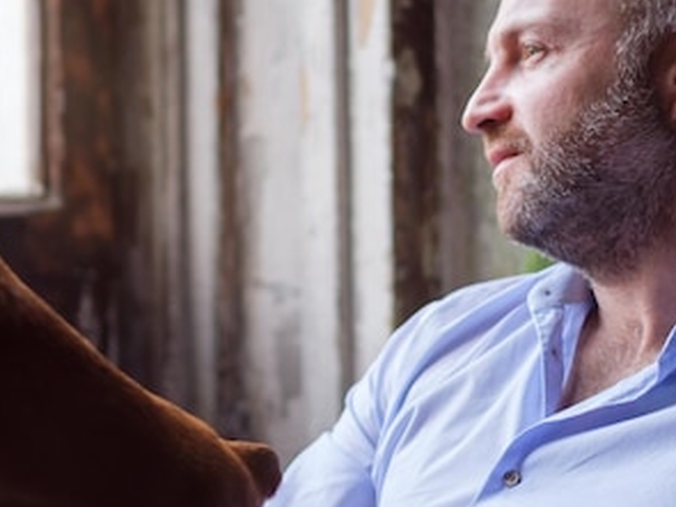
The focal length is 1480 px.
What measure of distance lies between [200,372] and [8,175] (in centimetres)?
39

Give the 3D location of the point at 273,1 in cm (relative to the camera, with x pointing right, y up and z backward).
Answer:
(-8, 34, -196)

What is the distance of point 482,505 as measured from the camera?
47.7 inches

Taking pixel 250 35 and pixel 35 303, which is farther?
pixel 250 35

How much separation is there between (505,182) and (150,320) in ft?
3.26

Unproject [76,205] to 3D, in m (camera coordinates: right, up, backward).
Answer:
(-0.37, 0.07, -2.05)

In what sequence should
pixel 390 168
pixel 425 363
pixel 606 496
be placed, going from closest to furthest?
pixel 606 496
pixel 425 363
pixel 390 168

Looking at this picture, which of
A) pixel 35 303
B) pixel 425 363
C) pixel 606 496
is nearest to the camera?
pixel 35 303

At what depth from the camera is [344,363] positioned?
6.21 ft

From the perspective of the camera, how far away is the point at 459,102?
5.99 feet

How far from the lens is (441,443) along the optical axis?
4.27 feet

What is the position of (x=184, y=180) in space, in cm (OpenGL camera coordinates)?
(-22, 10, -208)

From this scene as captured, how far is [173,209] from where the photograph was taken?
2.08 metres

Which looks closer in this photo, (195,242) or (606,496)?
(606,496)

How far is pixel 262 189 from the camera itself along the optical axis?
2004 millimetres

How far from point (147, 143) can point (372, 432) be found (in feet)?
2.71

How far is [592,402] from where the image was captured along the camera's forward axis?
121 centimetres

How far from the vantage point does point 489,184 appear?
1.82 m

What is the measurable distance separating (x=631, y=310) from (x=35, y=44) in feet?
3.43

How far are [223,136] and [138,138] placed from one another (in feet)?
0.50

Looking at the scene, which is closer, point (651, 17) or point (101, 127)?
point (651, 17)

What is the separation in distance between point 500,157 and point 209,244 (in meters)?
0.87

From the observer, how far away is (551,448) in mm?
1195
